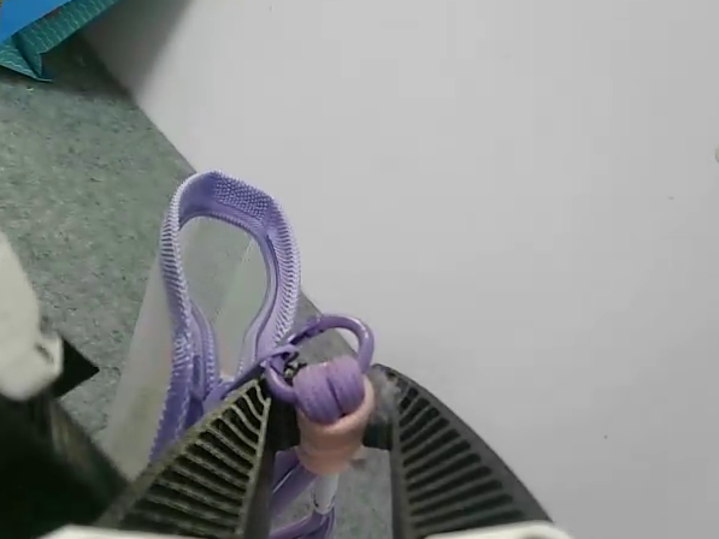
Tell me the distance from the viewpoint to the point at column 340, row 21. Measure in centimetres. Just the number. 49.1
Please tell me the depth of the point at column 80, row 246 as seen from the camera. Measure in centimetres. Just the number. 42.1
Depth of the point at column 236, row 442 from the viewer? Measure in centimetres. Just the number. 9.9
Find the depth of the point at column 547, row 107. Measure in centimetres. Just the number. 43.4
